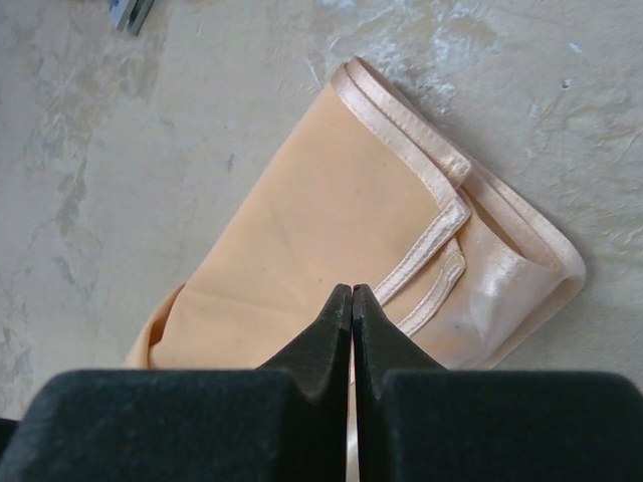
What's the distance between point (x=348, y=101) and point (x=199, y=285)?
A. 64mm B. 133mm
B

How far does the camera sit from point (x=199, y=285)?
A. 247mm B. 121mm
A

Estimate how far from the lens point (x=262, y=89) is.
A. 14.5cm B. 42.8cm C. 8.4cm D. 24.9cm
D

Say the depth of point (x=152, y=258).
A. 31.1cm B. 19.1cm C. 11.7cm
A

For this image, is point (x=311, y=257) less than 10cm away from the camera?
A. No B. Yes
A

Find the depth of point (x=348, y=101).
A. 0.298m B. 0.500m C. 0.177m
C

